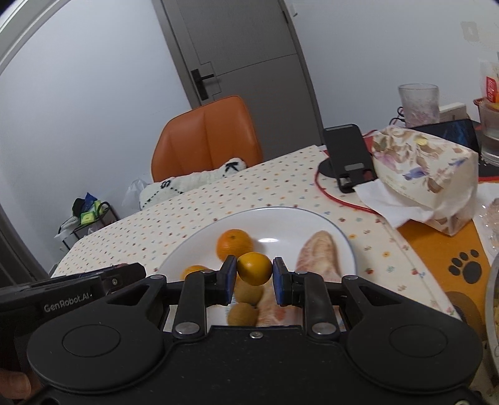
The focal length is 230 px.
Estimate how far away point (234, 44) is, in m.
1.313
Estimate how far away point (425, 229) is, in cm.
20.7
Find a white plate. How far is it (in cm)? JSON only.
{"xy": [280, 218], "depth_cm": 26.0}
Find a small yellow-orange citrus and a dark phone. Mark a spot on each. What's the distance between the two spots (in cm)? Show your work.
Small yellow-orange citrus: at (254, 269), depth: about 13.4 cm
Dark phone: at (350, 156), depth: about 32.9 cm
Gap across the image: about 18.3 cm
Depth gap = 32.9 - 13.4 = 19.5 cm
Straight-line distance = sqrt(gap across the image^2 + depth gap^2) = sqrt(18.3^2 + 19.5^2) = 26.7 cm
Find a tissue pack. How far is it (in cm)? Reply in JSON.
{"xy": [430, 174], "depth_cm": 18.4}
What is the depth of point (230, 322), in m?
0.174
